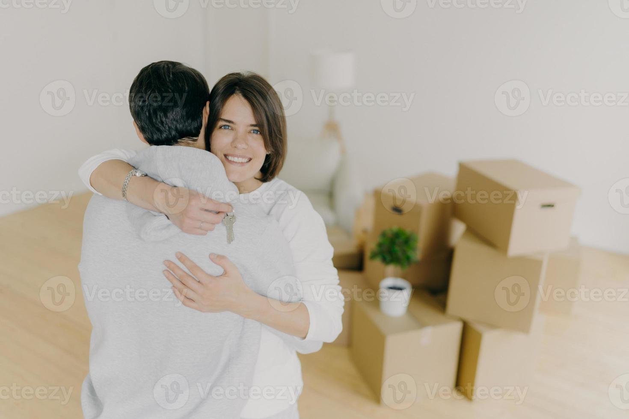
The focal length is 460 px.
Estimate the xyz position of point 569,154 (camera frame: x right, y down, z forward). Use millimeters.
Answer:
(1866, -406, 3379)

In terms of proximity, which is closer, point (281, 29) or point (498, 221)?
point (498, 221)

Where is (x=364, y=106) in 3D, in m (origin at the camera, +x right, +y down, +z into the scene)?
(0.46, -0.94, 4.21)

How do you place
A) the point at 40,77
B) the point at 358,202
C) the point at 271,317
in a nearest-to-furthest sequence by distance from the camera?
the point at 271,317 < the point at 358,202 < the point at 40,77

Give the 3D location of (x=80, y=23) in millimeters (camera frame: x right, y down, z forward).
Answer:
(-1912, -1524, 3771)

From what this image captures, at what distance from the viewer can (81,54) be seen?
384cm

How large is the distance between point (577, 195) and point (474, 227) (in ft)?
1.36

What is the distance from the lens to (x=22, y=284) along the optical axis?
2586 millimetres

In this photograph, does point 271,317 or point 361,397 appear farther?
point 361,397

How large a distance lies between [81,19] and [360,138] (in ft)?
8.40

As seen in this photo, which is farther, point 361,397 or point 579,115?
point 579,115

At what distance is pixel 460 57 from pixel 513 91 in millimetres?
493

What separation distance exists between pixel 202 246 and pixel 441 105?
3405 millimetres

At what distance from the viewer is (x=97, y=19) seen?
3896 mm

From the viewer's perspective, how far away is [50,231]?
3295mm

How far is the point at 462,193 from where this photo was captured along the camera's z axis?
6.88 feet

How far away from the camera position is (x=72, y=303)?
248cm

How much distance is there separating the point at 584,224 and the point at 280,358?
10.7ft

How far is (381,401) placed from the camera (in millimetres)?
1986

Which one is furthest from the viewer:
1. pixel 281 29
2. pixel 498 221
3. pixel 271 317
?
pixel 281 29

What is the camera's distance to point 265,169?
110cm

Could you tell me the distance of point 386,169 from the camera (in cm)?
427

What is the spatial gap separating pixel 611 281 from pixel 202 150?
3.11m
